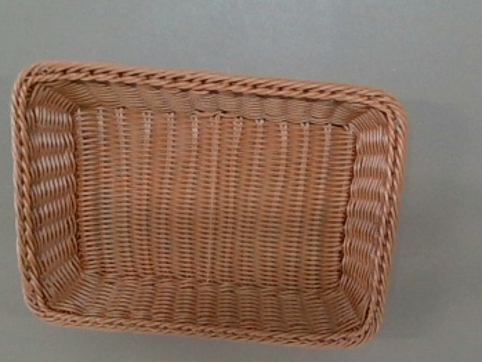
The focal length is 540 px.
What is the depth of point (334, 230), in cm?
55.2
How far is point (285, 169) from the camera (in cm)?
53.5
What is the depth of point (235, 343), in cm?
58.9
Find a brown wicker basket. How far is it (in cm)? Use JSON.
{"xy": [198, 203], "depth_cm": 54.6}
